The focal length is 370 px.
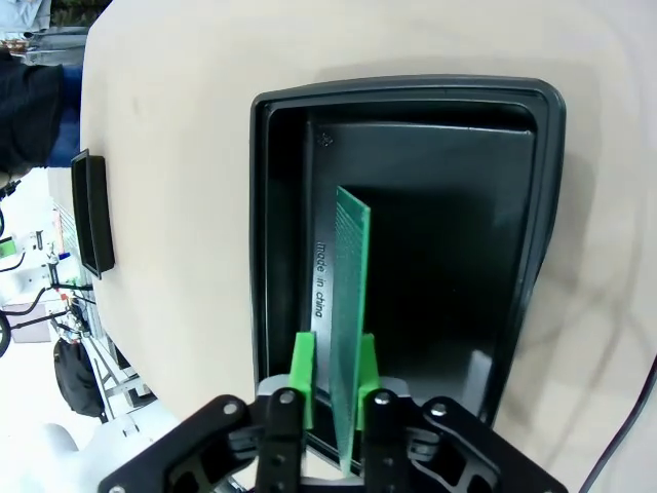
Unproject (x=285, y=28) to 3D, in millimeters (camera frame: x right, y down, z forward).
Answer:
(-25, -133, 185)

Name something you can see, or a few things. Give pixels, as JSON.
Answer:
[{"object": "green BCB", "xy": [351, 267]}]

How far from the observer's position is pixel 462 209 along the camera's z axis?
0.466ft

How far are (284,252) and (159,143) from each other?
0.685ft

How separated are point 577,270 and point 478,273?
4.1cm

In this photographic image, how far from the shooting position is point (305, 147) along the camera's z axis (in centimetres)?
18.6

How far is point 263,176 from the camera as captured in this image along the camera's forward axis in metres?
0.176

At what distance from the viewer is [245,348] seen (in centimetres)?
27.4

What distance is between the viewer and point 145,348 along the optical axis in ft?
1.513

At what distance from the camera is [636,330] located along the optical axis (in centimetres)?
10.1

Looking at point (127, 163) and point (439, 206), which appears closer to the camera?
point (439, 206)

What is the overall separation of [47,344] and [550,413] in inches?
126.21

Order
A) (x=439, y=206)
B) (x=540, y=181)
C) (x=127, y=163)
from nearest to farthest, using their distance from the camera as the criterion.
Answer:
1. (x=540, y=181)
2. (x=439, y=206)
3. (x=127, y=163)

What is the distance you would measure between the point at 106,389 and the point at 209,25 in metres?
1.957

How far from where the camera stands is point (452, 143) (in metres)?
0.139

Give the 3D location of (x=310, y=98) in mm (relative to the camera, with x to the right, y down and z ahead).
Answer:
(-8, -68, 148)

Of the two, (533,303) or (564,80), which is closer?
(564,80)

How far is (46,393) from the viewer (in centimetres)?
217.0
